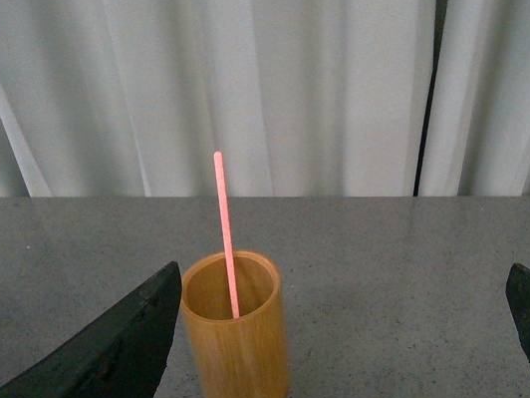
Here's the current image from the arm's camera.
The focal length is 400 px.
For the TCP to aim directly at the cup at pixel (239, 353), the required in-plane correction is 2 inches to the left and 7 inches down.
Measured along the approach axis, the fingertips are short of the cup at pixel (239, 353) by 4 inches.
